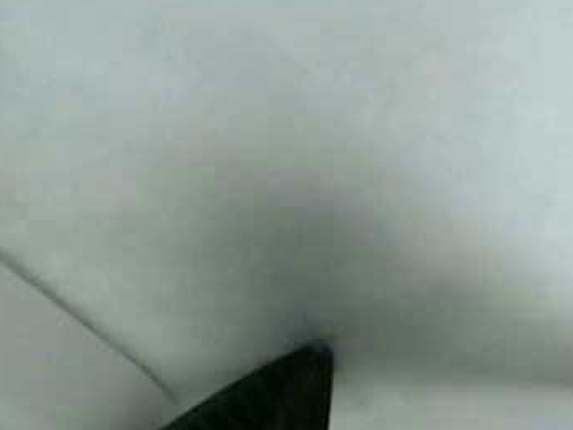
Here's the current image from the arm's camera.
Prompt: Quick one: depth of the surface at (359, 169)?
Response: 103 millimeters

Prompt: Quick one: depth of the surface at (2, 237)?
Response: 117 millimeters

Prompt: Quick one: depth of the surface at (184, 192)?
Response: 108 millimeters

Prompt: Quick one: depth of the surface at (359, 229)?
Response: 111 millimeters

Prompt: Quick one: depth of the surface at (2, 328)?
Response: 112 millimeters

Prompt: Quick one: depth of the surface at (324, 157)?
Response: 102 millimeters

